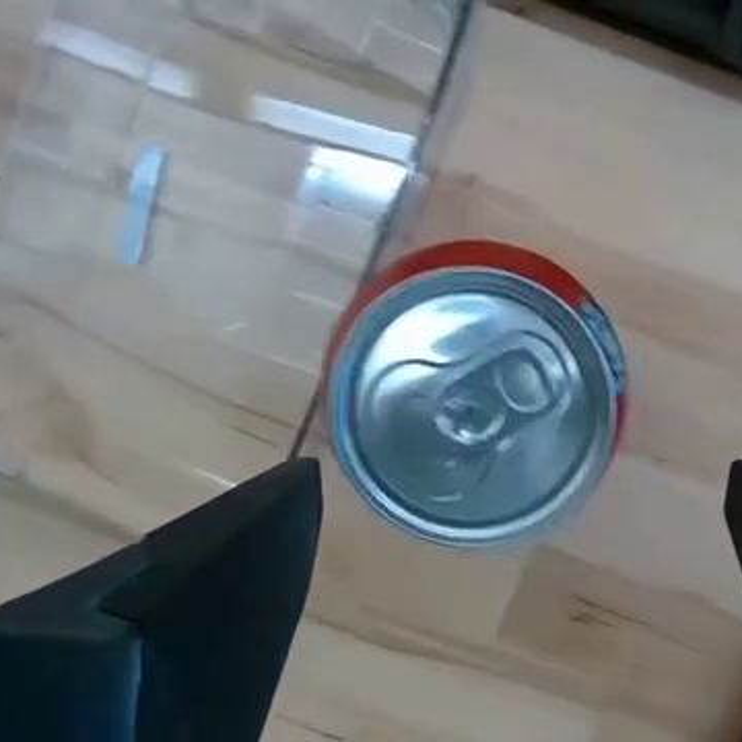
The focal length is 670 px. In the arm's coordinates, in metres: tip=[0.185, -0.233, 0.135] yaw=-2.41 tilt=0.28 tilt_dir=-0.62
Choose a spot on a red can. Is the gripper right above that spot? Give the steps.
Red can: at (479, 388)
Spot straight below the gripper: (523, 458)
Error right in the image ~ -0.009 m
Error up in the image ~ 0.014 m
Image right, in the arm's axes = (cos(yaw), sin(yaw)) = (cos(-2.41), sin(-2.41)) = (-0.744, -0.668)
Image up, in the arm's axes = (-sin(yaw), cos(yaw)) = (0.668, -0.744)
Move = error right * image right + error up * image up = -0.009 * (-0.744, -0.668) + 0.014 * (0.668, -0.744) = (0.016, -0.004) m
Target = tip + move = (0.185, -0.233) + (0.016, -0.004) = (0.201, -0.237) m
Distance to move = sqrt(0.016**2 + (-0.004)**2) = 0.016 m
Lined up (within 0.02 m)? 0.016 < 0.02, so yes
